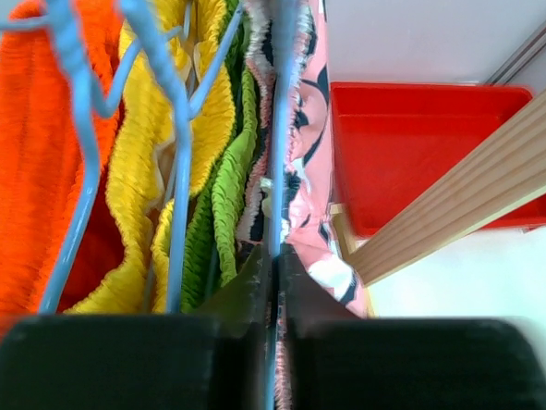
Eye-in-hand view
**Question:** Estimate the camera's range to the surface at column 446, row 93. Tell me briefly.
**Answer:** Roughly 0.684m.

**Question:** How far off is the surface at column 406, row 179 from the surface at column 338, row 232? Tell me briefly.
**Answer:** 0.175m or so.

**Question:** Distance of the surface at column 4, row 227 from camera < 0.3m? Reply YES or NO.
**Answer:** YES

